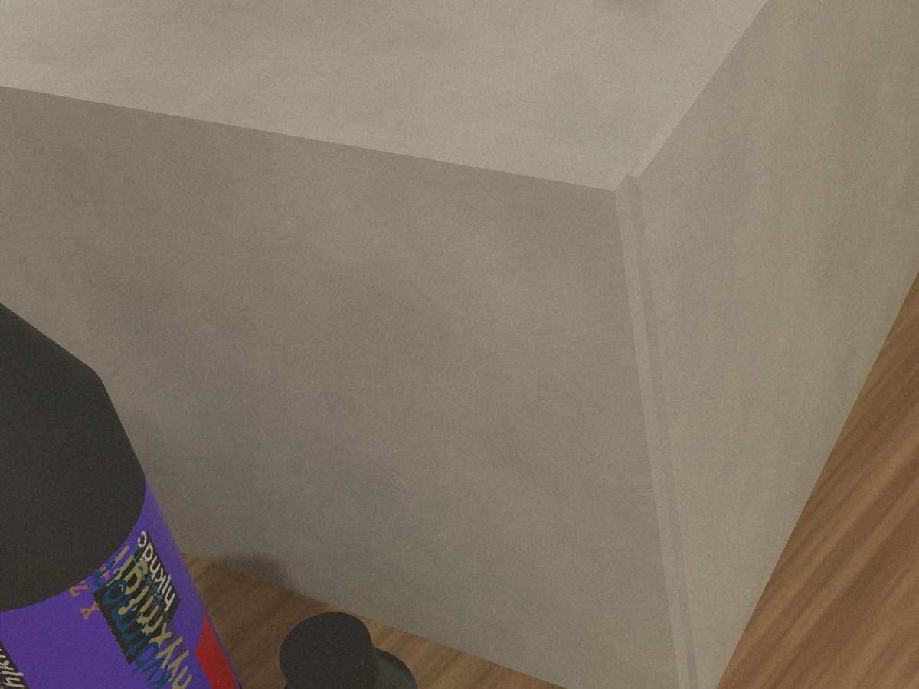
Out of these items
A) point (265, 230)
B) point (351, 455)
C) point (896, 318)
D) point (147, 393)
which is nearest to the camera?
point (265, 230)

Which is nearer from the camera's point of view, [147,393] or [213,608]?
[147,393]

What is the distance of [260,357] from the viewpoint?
512 mm

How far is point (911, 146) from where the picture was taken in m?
0.636

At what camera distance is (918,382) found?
0.646m

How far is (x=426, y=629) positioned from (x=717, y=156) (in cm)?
24.5

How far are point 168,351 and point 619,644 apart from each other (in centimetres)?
19.6

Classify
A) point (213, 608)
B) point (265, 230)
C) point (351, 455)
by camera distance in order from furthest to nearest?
1. point (213, 608)
2. point (351, 455)
3. point (265, 230)

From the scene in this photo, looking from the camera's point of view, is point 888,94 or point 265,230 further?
point 888,94

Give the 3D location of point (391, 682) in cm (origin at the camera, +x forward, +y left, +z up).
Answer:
(47.3, 2.2, -11.0)

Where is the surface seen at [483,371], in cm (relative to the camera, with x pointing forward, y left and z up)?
(45.5, -0.8, -0.8)

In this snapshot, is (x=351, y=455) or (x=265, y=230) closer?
(x=265, y=230)

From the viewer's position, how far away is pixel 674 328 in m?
0.427

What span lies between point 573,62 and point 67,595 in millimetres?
218

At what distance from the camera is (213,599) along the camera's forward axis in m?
0.623

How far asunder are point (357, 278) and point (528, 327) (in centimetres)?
6.0

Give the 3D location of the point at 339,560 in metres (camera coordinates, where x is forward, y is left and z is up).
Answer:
(0.580, 0.048, -0.086)

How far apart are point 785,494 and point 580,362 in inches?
7.09

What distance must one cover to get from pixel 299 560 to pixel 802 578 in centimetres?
20.2

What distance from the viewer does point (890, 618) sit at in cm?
55.5

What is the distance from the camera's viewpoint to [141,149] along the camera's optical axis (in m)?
0.468

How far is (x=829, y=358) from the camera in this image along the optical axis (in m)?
0.590

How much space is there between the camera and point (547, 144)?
0.400 metres
